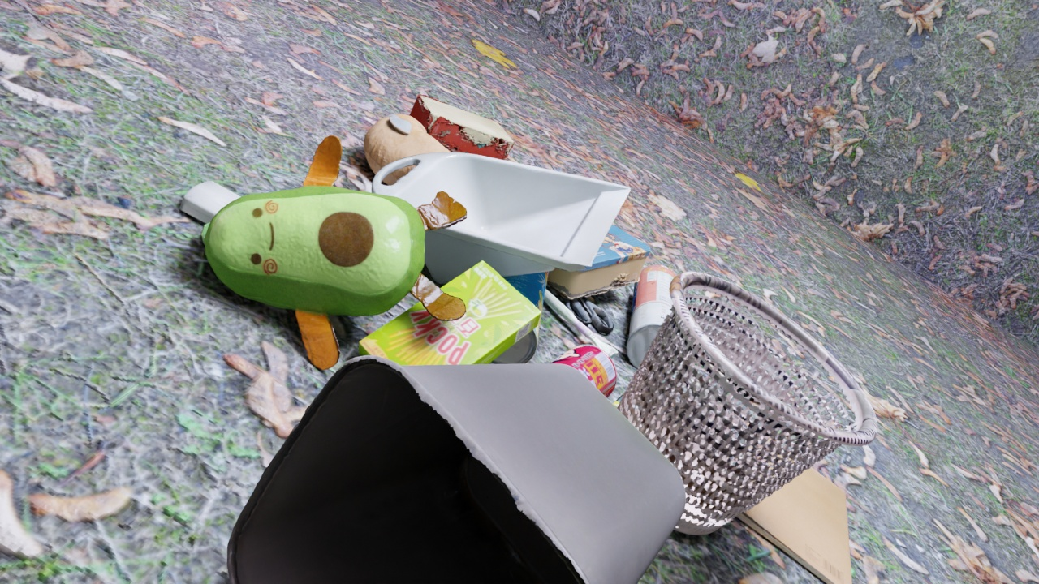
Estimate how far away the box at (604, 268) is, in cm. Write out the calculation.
Endpoints: (565, 297), (640, 240)
Real size: about 13.1 cm
Size in pixels = sqrt((640 - 565)^2 + (297 - 240)^2) = 94 px
Focal length: about 740 px
Distance from the camera = focal length * real size / size in pixels = 740 * 13.1 / 94 = 103.1 cm
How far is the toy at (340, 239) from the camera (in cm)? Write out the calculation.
Endpoints: (228, 288), (458, 201)
Real size: about 22.5 cm
Size in pixels = sqrt((458 - 228)^2 + (288 - 201)^2) = 246 px
Distance from the camera = focal length * real size / size in pixels = 740 * 22.5 / 246 = 67.7 cm
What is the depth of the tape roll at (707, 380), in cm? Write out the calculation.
Endpoints: (678, 384), (736, 384)
Real size: about 7.9 cm
Size in pixels = 736 - 678 = 58 px
Distance from the camera = focal length * real size / size in pixels = 740 * 7.9 / 58 = 100.8 cm
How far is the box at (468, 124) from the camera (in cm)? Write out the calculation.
Endpoints: (410, 113), (511, 148)
Real size: about 17.6 cm
Size in pixels = sqrt((511 - 410)^2 + (148 - 113)^2) = 107 px
Distance from the camera = focal length * real size / size in pixels = 740 * 17.6 / 107 = 121.7 cm
